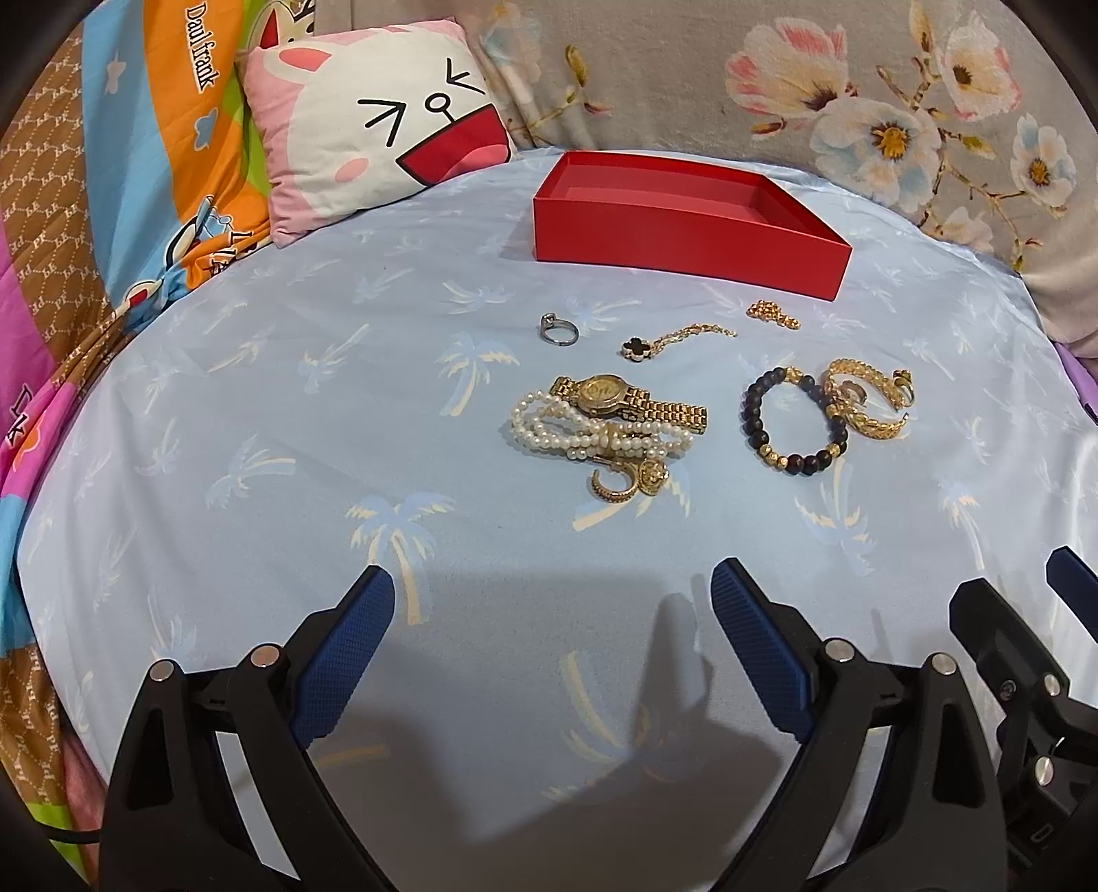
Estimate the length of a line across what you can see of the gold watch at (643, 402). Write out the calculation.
True span ~ 6.9 cm
Endpoints: (551, 387), (706, 413)
Apparent span = sqrt((706 - 551)**2 + (413 - 387)**2) = 157 px
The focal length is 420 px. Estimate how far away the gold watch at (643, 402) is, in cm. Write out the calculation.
Distance from the camera = focal length * true span / apparent span = 420 * 6.9 / 157 = 18.5 cm
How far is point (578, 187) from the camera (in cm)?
43.5
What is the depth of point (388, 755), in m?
0.091
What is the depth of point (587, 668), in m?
0.111
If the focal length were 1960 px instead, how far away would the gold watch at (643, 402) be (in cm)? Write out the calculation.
Distance from the camera = focal length * true span / apparent span = 1960 * 6.9 / 157 = 86.1 cm
